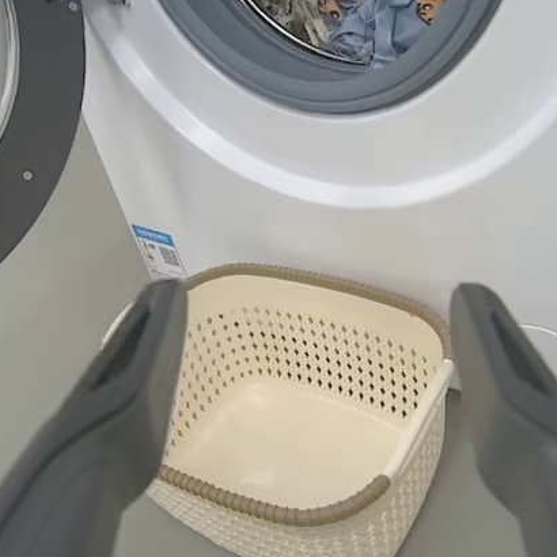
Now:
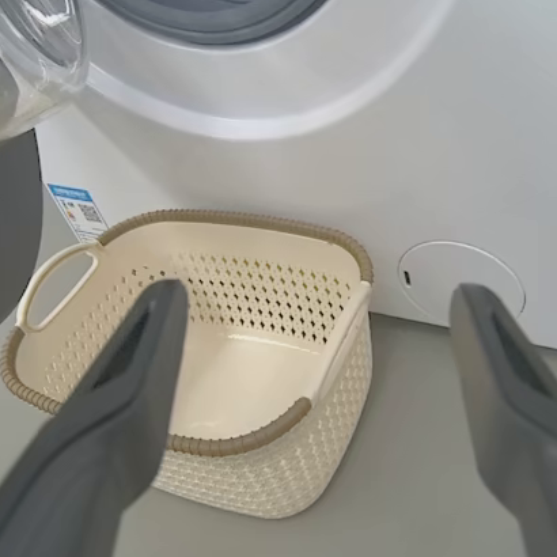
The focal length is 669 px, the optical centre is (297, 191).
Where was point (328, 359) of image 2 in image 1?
[410, 437]
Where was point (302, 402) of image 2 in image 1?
[380, 480]
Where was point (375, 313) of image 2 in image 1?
[453, 391]
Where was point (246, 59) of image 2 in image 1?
[350, 128]
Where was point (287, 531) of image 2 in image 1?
out of view
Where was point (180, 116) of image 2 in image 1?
[274, 174]
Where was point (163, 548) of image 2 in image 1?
out of view
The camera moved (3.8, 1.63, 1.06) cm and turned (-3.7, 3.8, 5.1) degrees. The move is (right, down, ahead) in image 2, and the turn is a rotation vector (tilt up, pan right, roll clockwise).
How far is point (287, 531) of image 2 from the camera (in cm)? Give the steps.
In image 1: out of view, so can't triangulate
Depth by eye ≈ 48.9 cm
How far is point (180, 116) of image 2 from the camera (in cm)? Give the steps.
In image 1: (274, 174)
Lens distortion: small
With the camera's turn undone = (274, 174) rotated by (3.7, -3.8, -5.1) degrees = (226, 135)
Disparity in x = 226 - 180 = 46 px
Pixels from centre = 226 - 297 = -71 px
Depth = (focal length * move right - pixels from centre * move ahead) / disparity = (669 * 3.8 - (-71) * 1.06) / 46 = (2542.2 - (-75.26)) / 46 = 2617.46 / 46 = 56.9 cm
